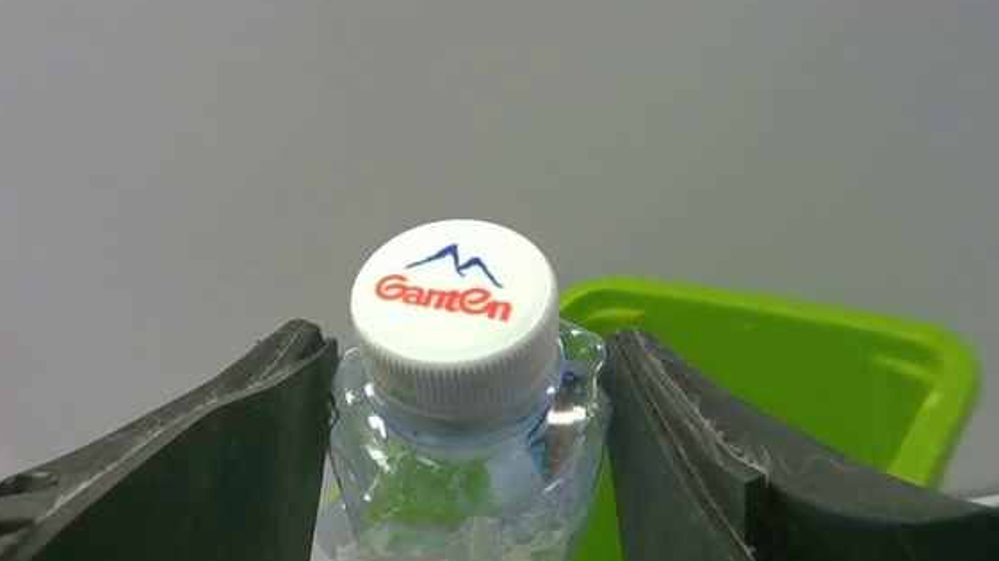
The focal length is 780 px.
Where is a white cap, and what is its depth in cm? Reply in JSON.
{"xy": [453, 291], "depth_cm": 11.6}
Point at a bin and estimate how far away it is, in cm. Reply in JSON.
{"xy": [857, 374], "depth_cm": 48.6}
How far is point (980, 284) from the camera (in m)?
0.67
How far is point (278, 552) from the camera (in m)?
0.11
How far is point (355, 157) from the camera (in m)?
0.68
